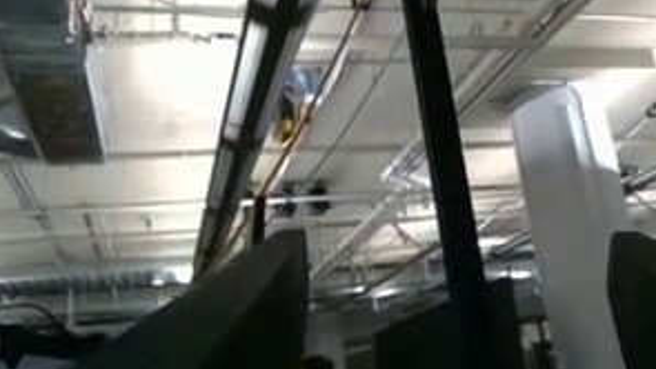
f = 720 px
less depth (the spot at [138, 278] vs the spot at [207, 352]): The spot at [207, 352]
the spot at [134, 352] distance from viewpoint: 7 cm
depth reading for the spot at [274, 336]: 9 cm
